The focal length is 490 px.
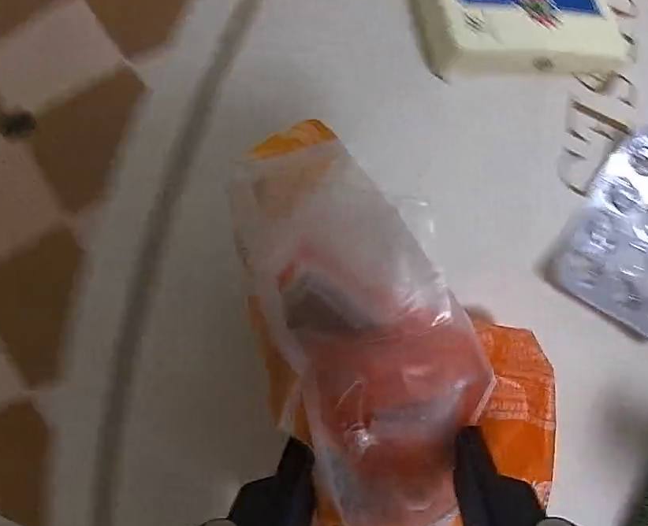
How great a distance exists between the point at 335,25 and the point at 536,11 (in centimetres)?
8.4

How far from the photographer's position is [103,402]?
0.162 m

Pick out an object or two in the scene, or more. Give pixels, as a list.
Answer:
- crinkled clear-and-orange plastic bag (381, 331)

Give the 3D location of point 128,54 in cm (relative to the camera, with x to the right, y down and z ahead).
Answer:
(-8.4, -8.8, 17.9)

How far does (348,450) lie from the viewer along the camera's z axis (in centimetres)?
10.2

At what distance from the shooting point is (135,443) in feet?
0.526

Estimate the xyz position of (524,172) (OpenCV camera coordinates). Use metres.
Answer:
(0.076, -0.036, 0.173)

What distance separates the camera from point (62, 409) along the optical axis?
0.530 ft

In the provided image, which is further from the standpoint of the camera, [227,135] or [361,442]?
[227,135]

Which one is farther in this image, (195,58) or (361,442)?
(195,58)

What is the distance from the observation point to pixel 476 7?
16.9 centimetres

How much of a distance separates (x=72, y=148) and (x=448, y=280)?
156 mm

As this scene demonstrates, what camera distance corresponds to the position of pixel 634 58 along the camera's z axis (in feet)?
0.595

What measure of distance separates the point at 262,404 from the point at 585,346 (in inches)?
4.84

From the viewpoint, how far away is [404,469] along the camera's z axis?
10.3 cm

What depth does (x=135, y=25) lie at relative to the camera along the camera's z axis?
181mm

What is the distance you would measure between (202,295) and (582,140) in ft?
0.527
